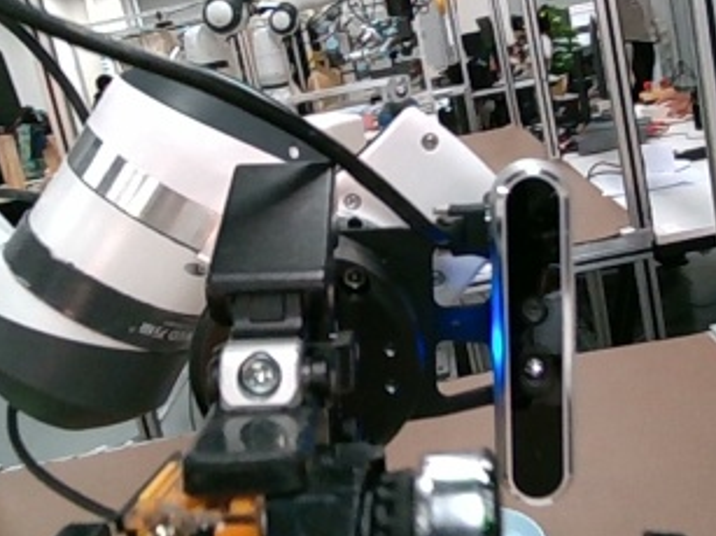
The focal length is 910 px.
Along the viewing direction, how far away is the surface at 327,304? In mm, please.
289 millimetres.
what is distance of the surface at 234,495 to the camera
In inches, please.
9.6 inches.
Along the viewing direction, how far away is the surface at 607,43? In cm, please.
185.2 centimetres.
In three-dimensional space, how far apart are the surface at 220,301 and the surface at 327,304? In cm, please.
3.4 centimetres.
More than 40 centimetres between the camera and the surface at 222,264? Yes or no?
No.
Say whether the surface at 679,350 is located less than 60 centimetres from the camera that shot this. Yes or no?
No.
